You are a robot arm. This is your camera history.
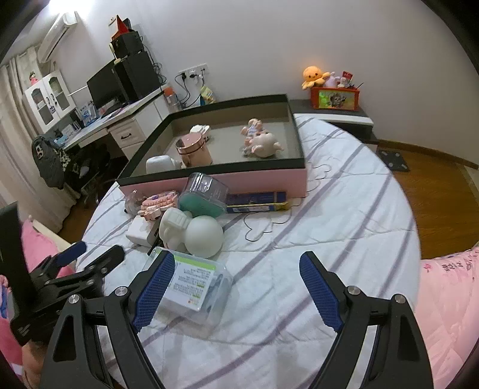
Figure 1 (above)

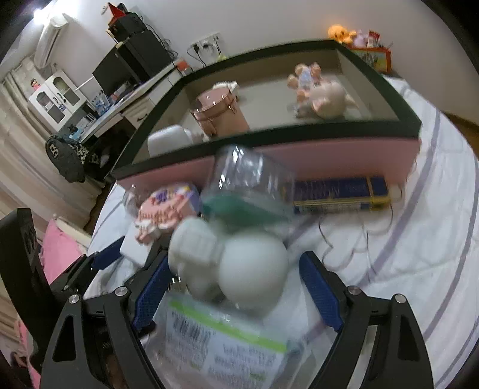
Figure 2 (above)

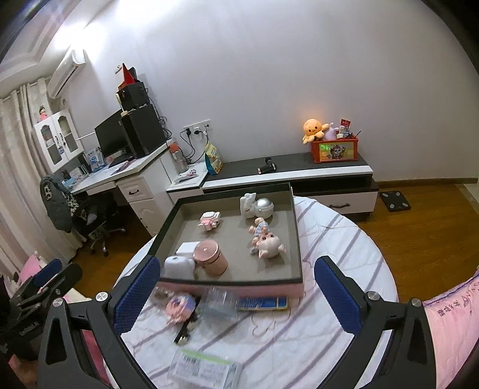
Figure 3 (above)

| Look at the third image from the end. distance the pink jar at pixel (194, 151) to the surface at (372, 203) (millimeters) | 254 |
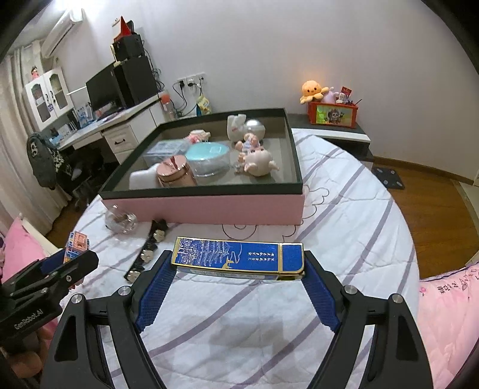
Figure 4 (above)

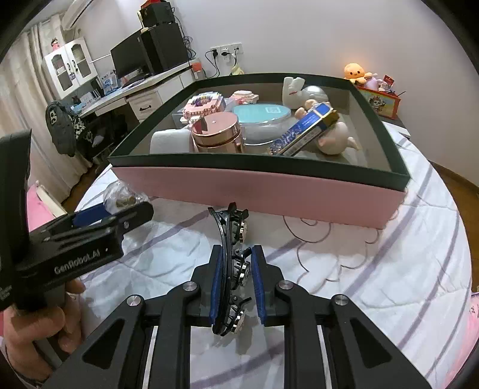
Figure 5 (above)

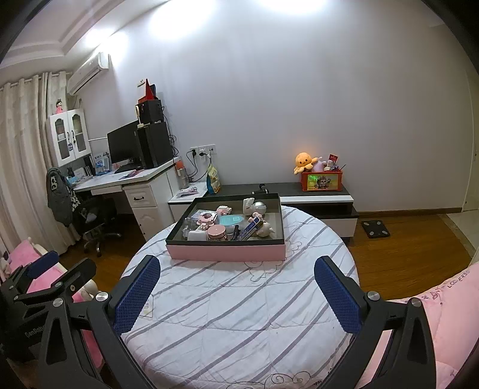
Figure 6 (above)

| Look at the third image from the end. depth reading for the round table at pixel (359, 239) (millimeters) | 165 |
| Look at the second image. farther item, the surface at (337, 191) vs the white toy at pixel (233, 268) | surface at (337, 191) |
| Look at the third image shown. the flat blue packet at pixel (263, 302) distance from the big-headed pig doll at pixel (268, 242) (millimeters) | 98 |
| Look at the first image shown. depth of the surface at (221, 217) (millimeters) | 227 |
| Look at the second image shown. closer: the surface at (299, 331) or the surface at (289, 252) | surface at (299, 331) |
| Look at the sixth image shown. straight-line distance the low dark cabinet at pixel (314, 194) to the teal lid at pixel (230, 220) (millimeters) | 996 |
